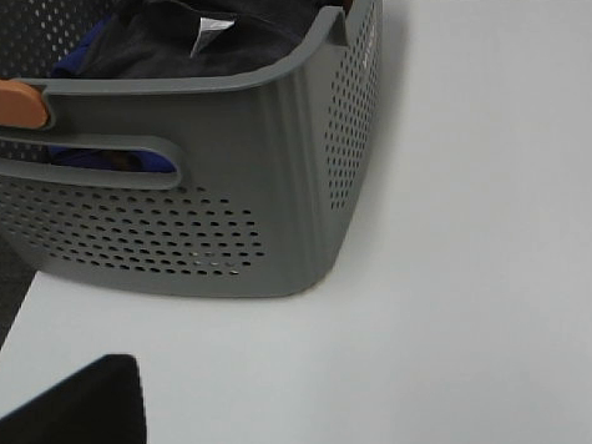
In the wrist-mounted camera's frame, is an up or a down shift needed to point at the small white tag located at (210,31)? Up.
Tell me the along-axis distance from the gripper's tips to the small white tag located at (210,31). Roughly 37.2 centimeters.
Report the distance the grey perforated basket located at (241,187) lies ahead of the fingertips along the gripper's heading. Roughly 22.1 centimeters.
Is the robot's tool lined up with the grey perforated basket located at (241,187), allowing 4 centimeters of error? No.
